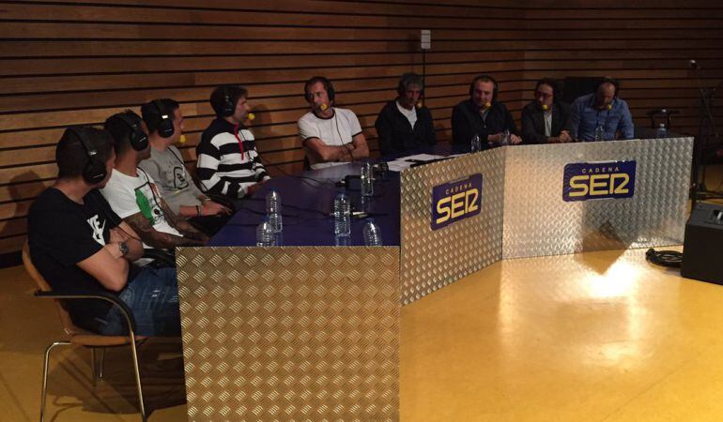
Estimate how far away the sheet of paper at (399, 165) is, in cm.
468.9
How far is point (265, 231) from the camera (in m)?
2.779
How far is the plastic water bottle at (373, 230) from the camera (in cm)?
282.2
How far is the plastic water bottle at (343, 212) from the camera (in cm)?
323.6
